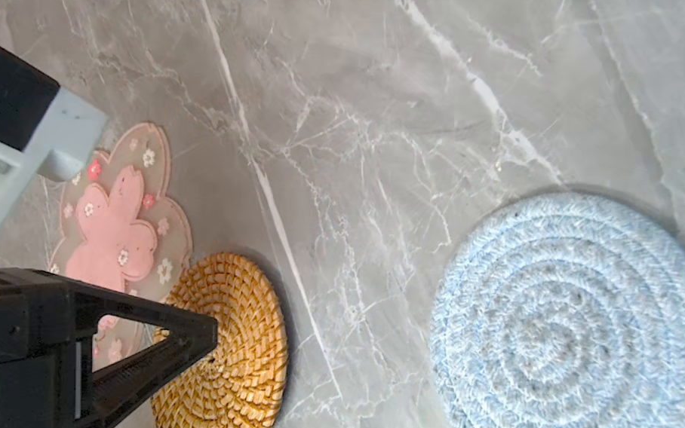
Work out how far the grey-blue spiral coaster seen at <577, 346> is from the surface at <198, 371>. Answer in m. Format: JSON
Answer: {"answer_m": 0.207}
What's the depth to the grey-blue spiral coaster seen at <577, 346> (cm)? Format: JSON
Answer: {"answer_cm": 17.3}
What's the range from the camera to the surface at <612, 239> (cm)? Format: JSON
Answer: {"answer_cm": 17.0}
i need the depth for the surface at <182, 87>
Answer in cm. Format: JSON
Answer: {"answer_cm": 35.5}
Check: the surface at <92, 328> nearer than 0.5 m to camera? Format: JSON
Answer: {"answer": true}
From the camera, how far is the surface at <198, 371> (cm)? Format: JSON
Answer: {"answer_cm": 29.8}
